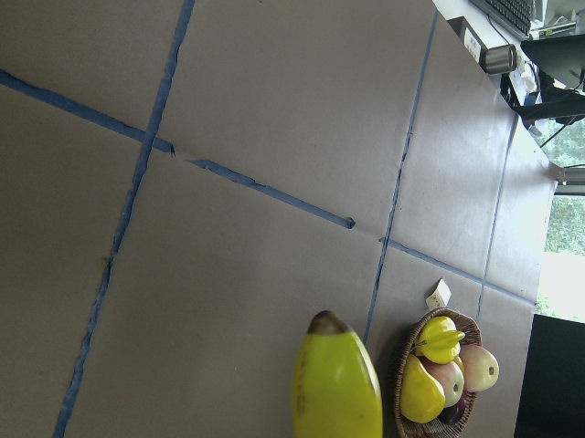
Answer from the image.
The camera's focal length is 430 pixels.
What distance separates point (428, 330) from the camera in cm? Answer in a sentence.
It's 66.2 centimeters away.
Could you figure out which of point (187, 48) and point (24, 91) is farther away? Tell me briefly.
Probably point (187, 48).
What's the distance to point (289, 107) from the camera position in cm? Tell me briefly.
Around 48.6 centimeters.
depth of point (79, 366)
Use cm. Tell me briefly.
Approximately 34.4 centimeters.
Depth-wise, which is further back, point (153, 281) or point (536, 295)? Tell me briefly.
Looks like point (536, 295).
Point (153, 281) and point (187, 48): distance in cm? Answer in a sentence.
I'd say 21.6 centimeters.
